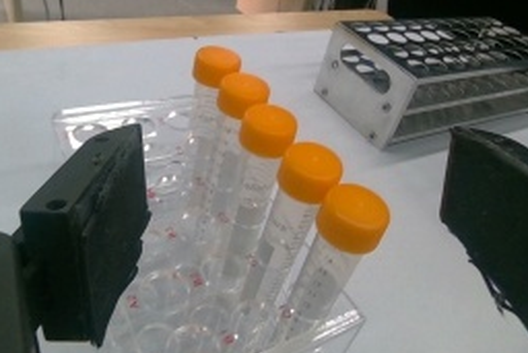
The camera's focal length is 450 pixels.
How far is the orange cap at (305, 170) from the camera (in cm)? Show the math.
True size ≈ 1.9 cm
Endpoints: (283, 159), (335, 185)
Size in the image = √((335 - 283)² + (185 - 159)²) = 58 px
Depth = focal length × true size / size in the image = 450 × 1.9 / 58 = 14.7 cm
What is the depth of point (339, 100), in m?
0.417
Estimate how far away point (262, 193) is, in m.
0.178
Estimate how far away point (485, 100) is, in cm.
42.3
